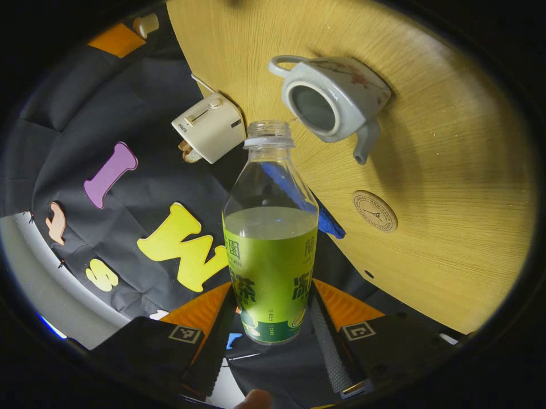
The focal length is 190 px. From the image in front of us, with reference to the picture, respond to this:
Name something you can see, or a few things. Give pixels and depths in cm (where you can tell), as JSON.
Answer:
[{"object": "open teapot", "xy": [333, 102]}, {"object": "tilted water bottle", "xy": [271, 244]}, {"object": "coaster", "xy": [374, 211], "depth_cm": 28.0}]

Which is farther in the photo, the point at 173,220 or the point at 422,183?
the point at 173,220

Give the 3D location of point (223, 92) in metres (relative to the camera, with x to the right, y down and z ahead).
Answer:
(-0.122, -0.319, 0.363)

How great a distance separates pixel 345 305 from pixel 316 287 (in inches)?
1.19

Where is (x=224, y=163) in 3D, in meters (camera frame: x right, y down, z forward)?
(-0.158, -0.153, 0.571)

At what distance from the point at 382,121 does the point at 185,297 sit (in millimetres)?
823

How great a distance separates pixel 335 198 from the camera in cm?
37.7

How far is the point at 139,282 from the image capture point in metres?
0.56

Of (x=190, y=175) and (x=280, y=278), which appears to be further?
(x=190, y=175)

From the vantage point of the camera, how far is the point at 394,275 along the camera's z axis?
397 millimetres

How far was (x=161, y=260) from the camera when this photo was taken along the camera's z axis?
1.862ft

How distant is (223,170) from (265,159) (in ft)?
1.68

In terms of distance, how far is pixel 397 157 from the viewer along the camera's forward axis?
0.15m

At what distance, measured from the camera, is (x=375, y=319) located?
6.5 centimetres

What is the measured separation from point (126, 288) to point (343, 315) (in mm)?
954

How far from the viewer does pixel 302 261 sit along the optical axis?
0.10 meters

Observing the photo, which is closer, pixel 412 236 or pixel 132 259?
pixel 412 236

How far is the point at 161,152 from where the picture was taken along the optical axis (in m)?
0.55
